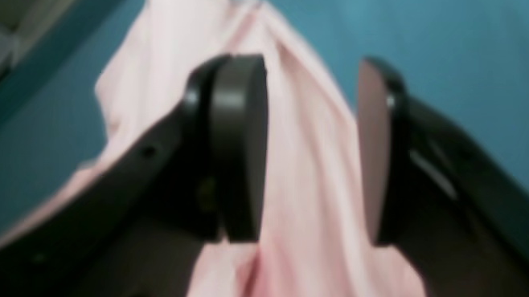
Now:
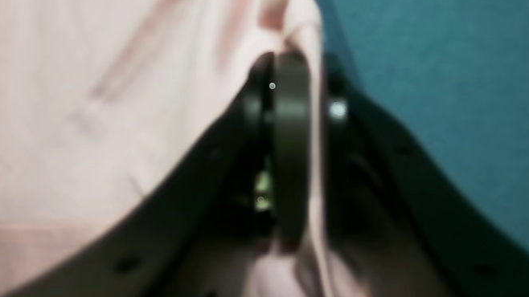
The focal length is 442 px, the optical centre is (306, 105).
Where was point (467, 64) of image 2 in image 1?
[311, 27]
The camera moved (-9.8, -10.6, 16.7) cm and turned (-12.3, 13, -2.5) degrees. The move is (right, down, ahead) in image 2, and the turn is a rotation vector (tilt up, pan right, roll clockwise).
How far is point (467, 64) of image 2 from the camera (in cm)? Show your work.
Match in image 1: (311, 27)
Lens distortion: small
Without the rotation = (311, 27) rotated by (12.3, -13, 2.5) degrees = (212, -82)
Parallax in x = 212 - 467 = -255 px
Pixels from centre = 212 - 306 = -94 px
Depth = (focal length × move right - pixels from centre × move ahead) / parallax = (442 × (-9.8) - (-94) × 16.7) / (-255) = (-4331.6 - (-1569.8)) / (-255) = -2761.8 / (-255) = 10.8 cm
